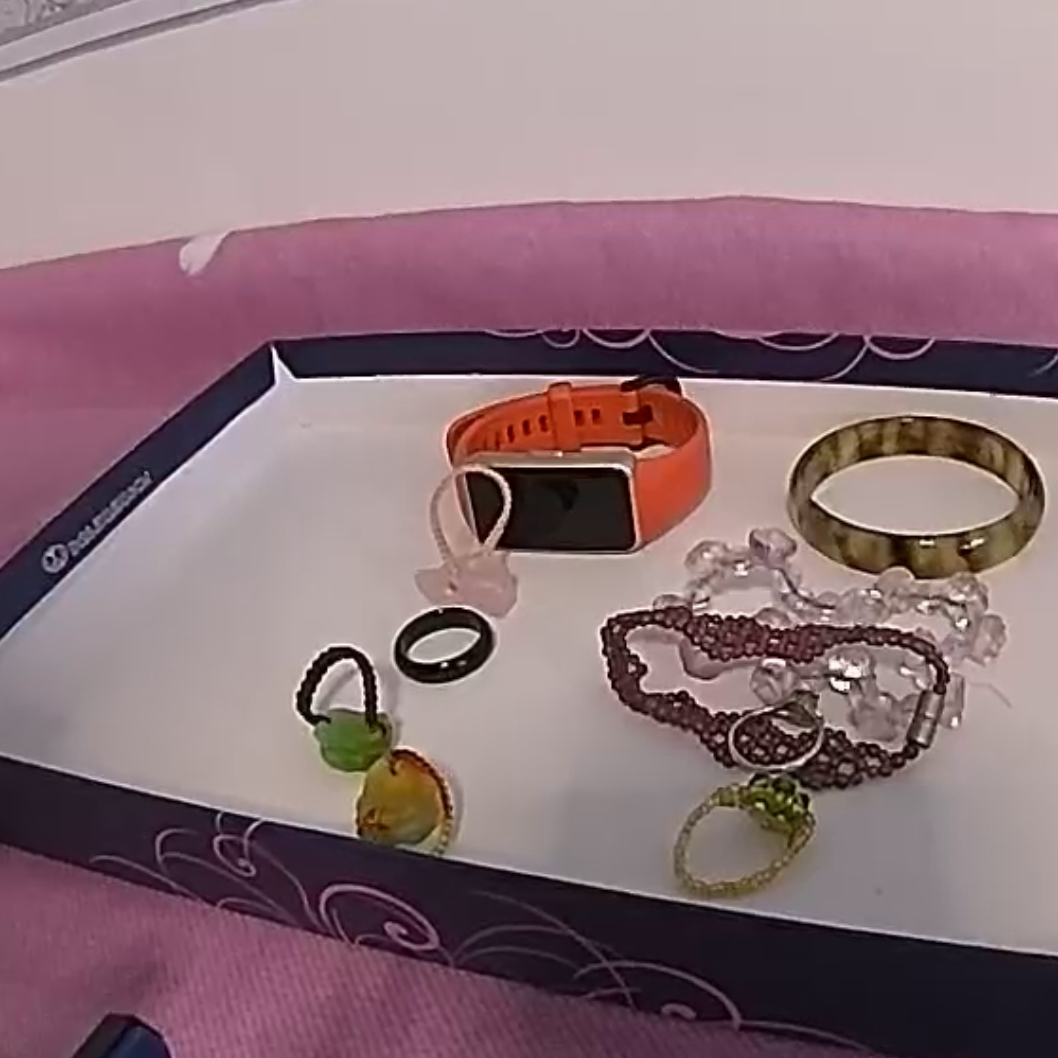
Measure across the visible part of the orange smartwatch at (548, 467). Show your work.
Actual span ≈ 6.2 cm
Opposite edges: (451, 467), (710, 467)
Apparent span = 710 - 451 = 259 px
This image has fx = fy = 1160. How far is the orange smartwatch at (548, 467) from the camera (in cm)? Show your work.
Depth = focal length × actual span / apparent span = 1160 × 6.2 / 259 = 27.8 cm
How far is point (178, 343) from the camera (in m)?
0.436
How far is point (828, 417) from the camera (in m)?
0.297
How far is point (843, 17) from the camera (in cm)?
30.9
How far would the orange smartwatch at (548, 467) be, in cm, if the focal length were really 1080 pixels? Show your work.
Depth = focal length × actual span / apparent span = 1080 × 6.2 / 259 = 25.9 cm
